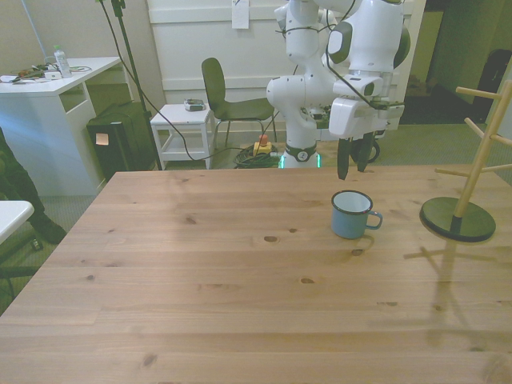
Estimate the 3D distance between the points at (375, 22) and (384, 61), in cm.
7.0
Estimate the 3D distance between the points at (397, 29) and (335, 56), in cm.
13.0
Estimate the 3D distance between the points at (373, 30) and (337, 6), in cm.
27.2
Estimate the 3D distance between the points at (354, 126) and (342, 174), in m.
0.111
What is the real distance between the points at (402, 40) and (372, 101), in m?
0.163
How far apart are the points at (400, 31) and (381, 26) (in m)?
0.042
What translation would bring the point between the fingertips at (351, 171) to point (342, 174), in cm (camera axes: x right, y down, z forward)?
-3.0, 0.9, -3.6
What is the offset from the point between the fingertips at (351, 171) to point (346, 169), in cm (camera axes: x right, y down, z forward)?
-2.4, -0.2, -4.5
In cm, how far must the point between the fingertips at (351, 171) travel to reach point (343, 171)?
5.1
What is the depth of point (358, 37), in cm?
59.9
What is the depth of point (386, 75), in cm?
60.1
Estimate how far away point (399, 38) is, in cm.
58.5
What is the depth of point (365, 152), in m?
0.727
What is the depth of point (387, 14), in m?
0.560
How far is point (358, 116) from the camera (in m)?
0.621
